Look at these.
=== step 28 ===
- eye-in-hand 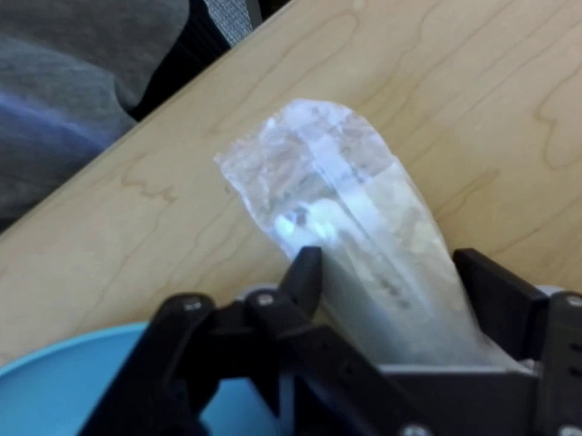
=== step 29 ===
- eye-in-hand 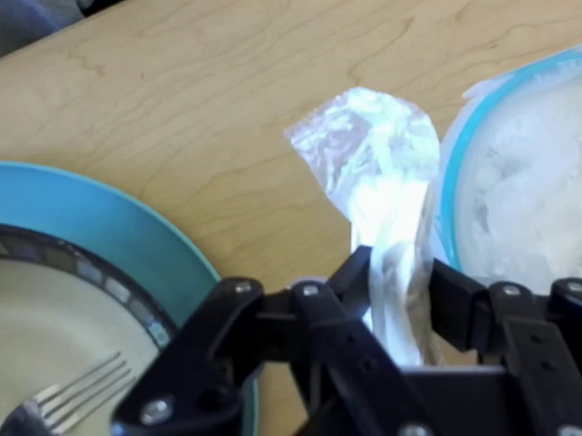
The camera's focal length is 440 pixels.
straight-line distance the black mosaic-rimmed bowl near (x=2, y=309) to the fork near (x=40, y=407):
5.4 centimeters
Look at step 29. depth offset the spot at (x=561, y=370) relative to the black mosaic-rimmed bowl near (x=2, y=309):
-14.7 centimeters
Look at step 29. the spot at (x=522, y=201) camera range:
20.8 centimeters
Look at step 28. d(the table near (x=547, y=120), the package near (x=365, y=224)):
8.8 centimeters
